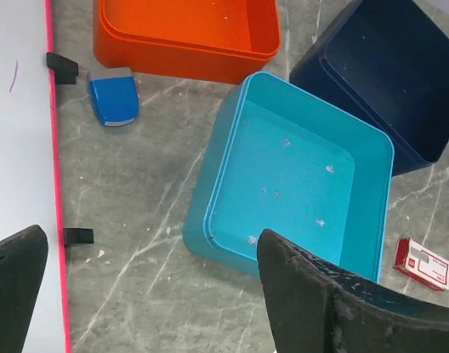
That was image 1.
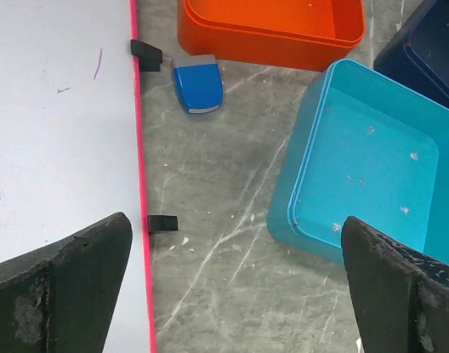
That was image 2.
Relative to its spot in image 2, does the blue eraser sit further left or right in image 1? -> left
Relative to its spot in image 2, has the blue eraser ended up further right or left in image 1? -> left
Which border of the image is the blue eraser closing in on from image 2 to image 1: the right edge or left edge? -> left edge
